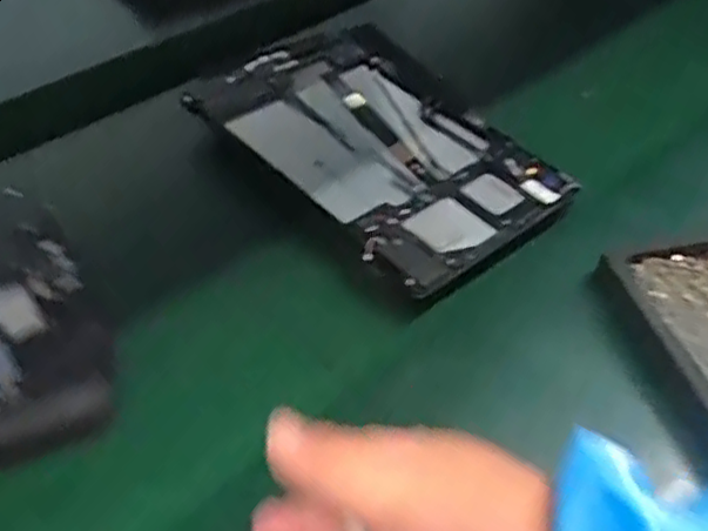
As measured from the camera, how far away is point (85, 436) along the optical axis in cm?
36.9

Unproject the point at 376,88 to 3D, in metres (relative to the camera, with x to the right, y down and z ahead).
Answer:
(0.016, -0.127, 0.564)

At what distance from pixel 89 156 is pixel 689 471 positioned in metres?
0.39

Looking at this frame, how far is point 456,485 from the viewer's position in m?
0.25

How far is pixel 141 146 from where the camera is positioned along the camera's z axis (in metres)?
0.51

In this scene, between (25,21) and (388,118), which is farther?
(25,21)

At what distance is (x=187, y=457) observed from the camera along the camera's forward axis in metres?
0.37

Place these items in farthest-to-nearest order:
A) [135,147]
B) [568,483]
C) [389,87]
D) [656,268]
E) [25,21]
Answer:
[25,21] → [389,87] → [135,147] → [656,268] → [568,483]

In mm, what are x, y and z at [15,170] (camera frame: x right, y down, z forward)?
(-206, -57, 477)

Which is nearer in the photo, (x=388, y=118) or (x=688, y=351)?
(x=688, y=351)

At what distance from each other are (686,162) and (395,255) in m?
0.43

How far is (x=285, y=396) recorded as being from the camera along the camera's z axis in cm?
41.0

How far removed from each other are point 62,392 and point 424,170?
25.4cm

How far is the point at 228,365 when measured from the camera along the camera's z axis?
422 mm

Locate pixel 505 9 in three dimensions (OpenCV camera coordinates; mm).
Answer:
(207, -350, 1077)

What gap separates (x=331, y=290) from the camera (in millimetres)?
447

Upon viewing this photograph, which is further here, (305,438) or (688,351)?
(688,351)

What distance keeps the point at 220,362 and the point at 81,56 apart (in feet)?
1.78

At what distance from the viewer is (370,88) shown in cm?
56.3

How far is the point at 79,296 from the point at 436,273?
19.4 cm

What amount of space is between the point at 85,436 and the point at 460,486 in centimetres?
19.8

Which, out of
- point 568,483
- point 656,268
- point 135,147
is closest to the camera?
point 568,483

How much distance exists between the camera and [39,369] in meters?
0.38
